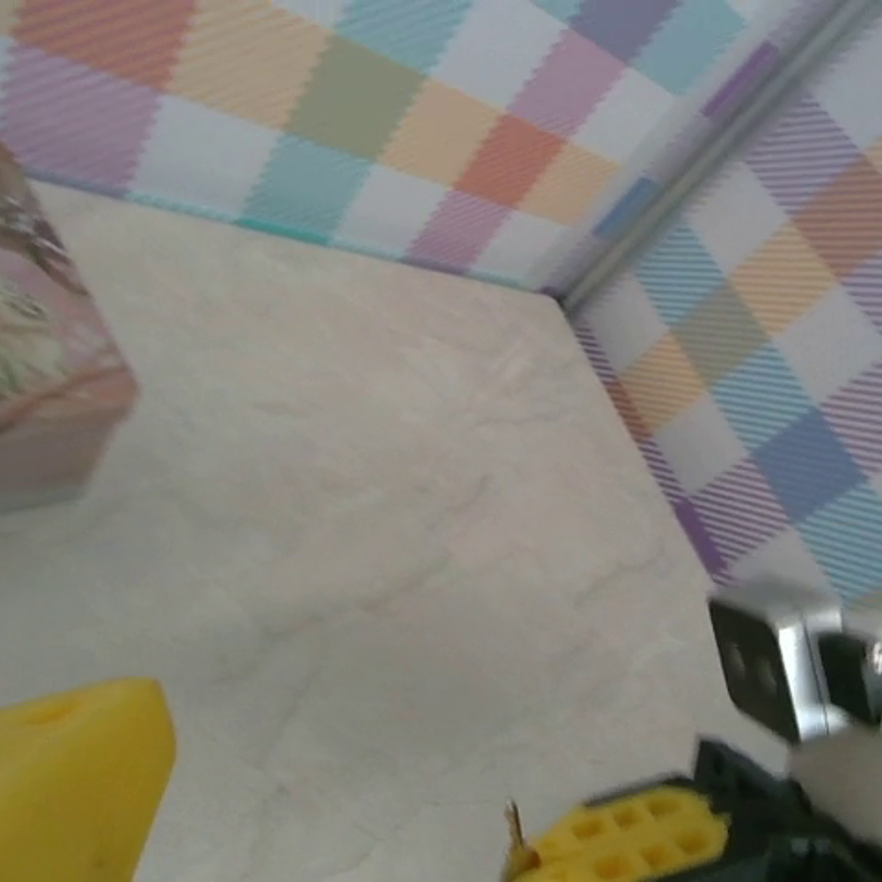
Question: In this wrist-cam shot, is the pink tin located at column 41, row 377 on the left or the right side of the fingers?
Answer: left

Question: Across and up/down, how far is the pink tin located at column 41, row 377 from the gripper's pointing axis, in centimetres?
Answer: left by 21.1 and down by 3.8

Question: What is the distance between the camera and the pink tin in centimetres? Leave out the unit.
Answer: 31.0

